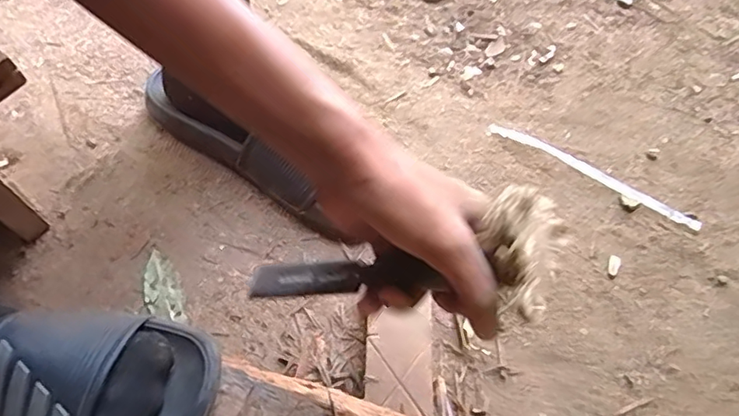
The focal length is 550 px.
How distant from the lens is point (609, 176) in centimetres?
55.9

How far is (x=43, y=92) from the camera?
560 millimetres

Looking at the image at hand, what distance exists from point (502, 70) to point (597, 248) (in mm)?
251

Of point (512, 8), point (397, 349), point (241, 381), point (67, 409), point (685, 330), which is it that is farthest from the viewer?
point (512, 8)

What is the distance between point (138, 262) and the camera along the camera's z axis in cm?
48.4

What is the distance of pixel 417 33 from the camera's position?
2.192 feet

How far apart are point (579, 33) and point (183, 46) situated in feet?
1.806

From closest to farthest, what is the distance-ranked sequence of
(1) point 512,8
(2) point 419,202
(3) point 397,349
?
(2) point 419,202 < (3) point 397,349 < (1) point 512,8

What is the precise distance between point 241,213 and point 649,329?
0.382m

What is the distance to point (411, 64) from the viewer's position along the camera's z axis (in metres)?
0.651

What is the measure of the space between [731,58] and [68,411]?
0.758 meters

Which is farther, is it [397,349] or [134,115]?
[134,115]

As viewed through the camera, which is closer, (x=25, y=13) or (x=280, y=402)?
(x=280, y=402)

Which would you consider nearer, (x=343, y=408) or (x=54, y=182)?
(x=343, y=408)

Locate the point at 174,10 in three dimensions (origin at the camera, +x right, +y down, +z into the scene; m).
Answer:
(-0.094, -0.095, 0.264)

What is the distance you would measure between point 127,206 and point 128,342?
0.630ft

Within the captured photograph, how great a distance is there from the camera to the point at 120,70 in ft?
1.898

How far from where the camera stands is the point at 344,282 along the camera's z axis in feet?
1.093

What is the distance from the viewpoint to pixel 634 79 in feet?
2.093

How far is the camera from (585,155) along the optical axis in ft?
1.870

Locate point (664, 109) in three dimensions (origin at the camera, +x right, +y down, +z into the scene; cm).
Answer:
(33.2, -11.1, 61.5)

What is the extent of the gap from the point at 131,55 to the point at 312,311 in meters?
0.349

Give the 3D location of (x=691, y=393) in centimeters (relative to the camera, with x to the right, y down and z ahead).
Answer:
(27.2, 15.7, 46.2)
